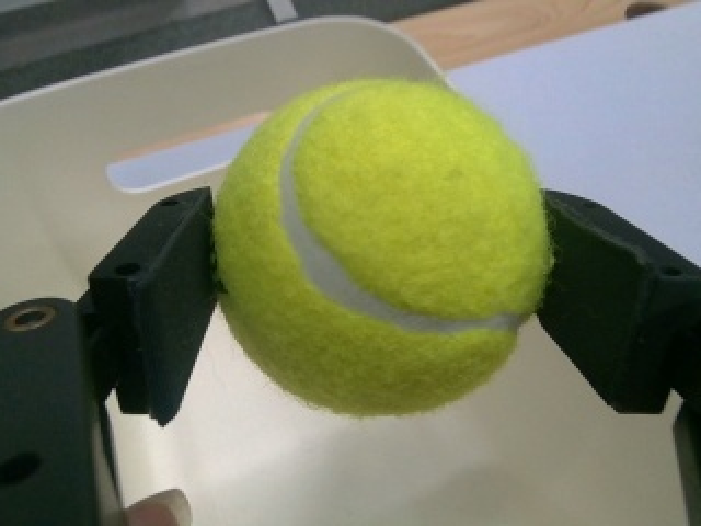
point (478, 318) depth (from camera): 9 cm
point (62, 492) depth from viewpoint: 5 cm
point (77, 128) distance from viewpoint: 18 cm
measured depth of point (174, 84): 19 cm
